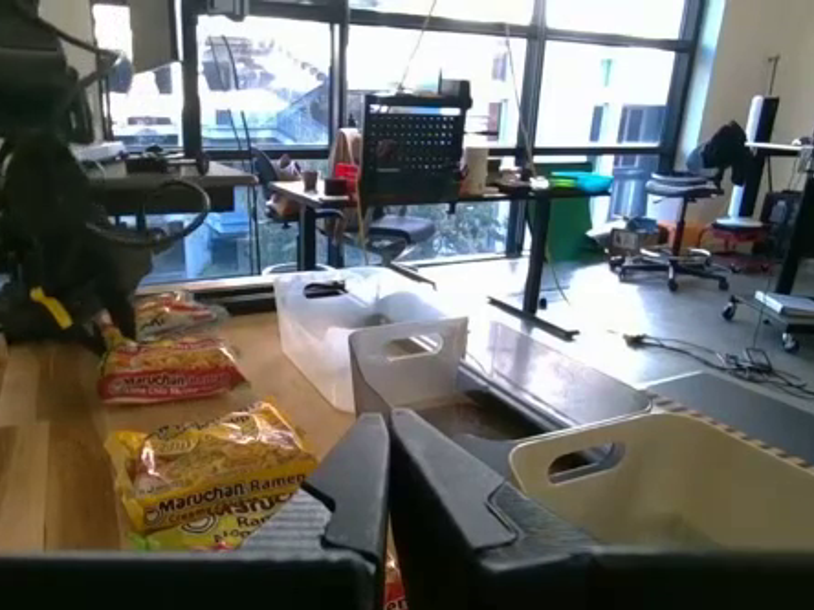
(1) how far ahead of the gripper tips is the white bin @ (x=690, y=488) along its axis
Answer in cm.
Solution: 20.3 cm
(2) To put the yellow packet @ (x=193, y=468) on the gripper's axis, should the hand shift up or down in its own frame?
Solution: down
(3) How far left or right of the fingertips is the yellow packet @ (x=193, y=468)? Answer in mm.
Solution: left: 101 mm
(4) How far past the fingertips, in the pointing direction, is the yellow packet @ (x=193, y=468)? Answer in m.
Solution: 0.234 m
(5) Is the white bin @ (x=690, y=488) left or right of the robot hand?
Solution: right
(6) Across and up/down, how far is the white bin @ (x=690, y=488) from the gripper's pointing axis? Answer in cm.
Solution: right: 20.2 cm / down: 15.4 cm
